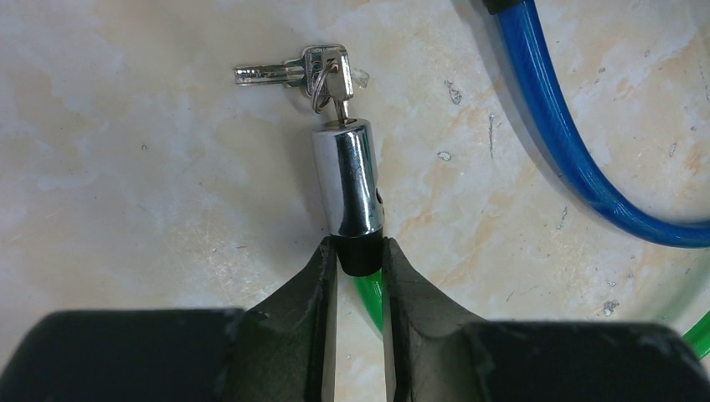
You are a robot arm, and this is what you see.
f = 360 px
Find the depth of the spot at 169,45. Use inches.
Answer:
4.9
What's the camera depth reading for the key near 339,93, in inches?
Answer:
5.0
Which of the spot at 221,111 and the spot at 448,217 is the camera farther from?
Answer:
spot at 448,217
